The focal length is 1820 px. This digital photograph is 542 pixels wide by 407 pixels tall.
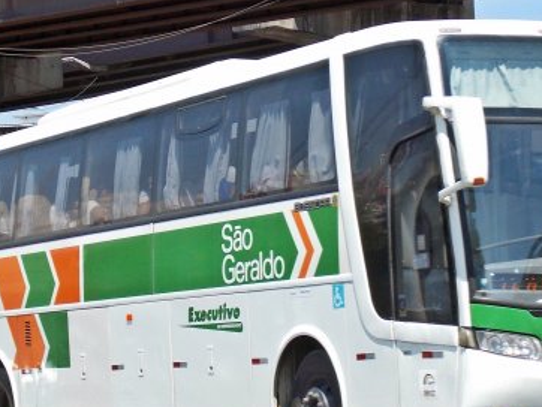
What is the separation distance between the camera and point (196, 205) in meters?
16.6

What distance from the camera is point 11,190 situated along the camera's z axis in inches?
799

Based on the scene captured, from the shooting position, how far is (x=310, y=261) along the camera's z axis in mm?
14887

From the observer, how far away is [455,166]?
13.2 m

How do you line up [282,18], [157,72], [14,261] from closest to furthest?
[14,261]
[282,18]
[157,72]

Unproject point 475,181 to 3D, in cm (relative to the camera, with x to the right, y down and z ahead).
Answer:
(141, -15, 1252)

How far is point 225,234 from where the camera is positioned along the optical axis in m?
16.1

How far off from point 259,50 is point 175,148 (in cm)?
2738

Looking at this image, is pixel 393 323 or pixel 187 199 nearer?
pixel 393 323

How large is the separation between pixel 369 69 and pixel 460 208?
5.47 ft

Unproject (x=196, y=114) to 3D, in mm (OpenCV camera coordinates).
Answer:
(-682, -821, 16809)

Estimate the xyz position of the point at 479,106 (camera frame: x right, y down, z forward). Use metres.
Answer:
(1.46, -0.67, 12.65)

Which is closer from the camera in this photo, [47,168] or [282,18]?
[47,168]

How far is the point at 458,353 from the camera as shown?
13093 mm

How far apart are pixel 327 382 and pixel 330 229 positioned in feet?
4.08

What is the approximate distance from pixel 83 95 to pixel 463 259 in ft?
131

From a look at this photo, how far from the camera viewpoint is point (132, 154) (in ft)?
58.4

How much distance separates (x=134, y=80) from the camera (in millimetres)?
50044

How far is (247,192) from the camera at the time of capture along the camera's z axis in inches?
623

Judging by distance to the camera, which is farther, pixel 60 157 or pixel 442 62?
pixel 60 157

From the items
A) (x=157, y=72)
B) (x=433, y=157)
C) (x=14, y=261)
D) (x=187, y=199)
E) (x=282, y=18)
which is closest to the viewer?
(x=433, y=157)

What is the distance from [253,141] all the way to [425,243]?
2737mm

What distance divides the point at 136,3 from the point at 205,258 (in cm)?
1907
